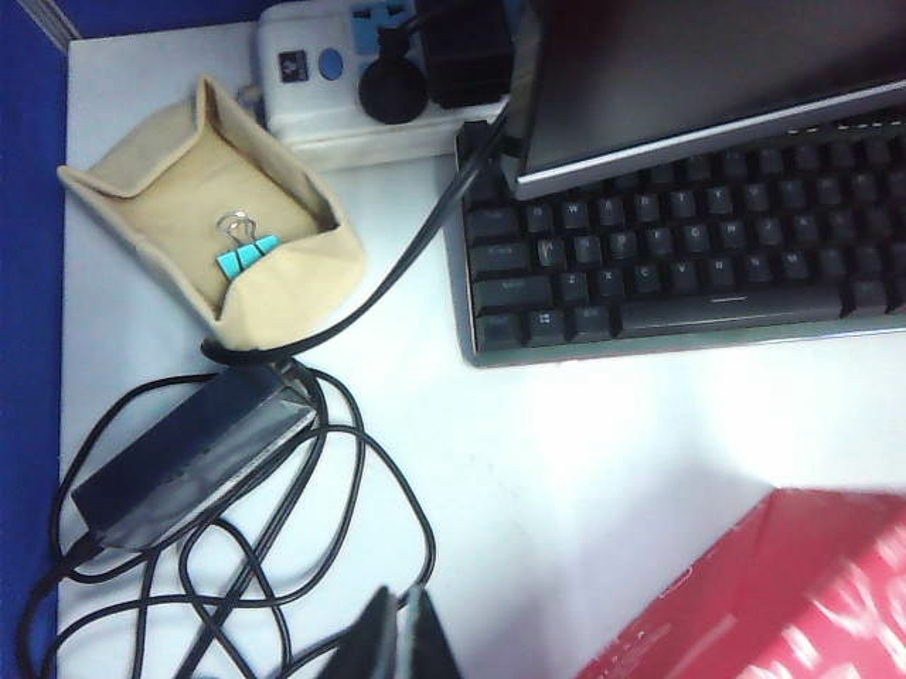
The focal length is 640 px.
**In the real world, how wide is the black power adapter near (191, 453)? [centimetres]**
4 cm

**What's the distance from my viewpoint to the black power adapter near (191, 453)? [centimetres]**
29 cm

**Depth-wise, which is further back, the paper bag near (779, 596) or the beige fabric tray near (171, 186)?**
the beige fabric tray

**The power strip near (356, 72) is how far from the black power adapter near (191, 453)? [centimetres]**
22 cm

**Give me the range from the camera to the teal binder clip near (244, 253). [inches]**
14 in

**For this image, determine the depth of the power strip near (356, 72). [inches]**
14 in

